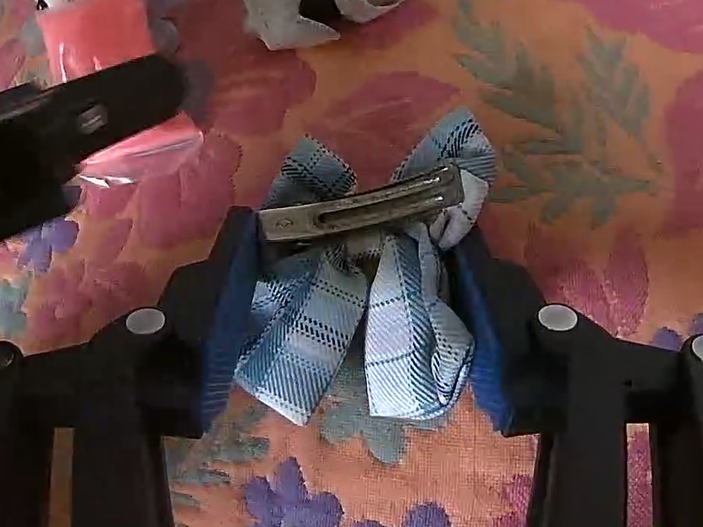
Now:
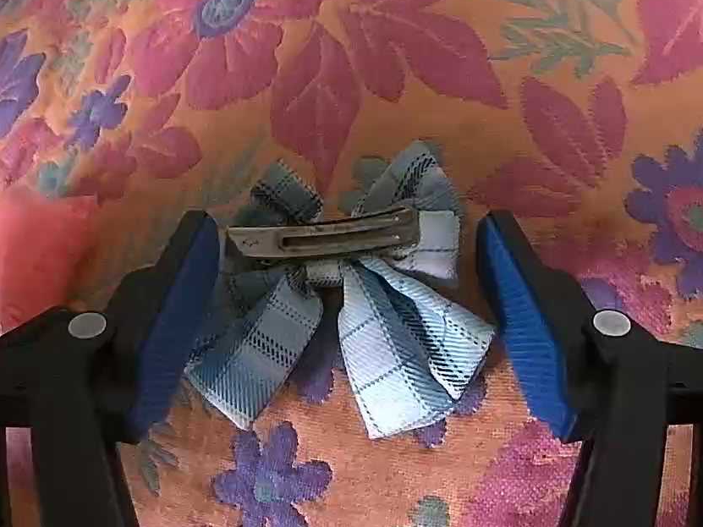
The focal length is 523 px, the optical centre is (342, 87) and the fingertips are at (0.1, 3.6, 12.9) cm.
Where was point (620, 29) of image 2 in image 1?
[645, 155]
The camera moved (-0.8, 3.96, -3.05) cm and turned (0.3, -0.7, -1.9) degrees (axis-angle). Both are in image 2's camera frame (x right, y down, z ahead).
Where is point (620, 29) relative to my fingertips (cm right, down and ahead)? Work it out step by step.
In image 1: (645, 155)
Lens distortion: too large to triangulate
Depth by eye ≈ 14.8 cm
Right of the camera ≈ 8.8 cm
Down from the camera ≈ -1.8 cm
Offset = (right, down, depth) − fingertips = (8.8, -1.8, 14.8) − (0.1, 3.6, 12.9) = (8.7, -5.4, 1.9) cm
Is that point where the fingertips would close? no
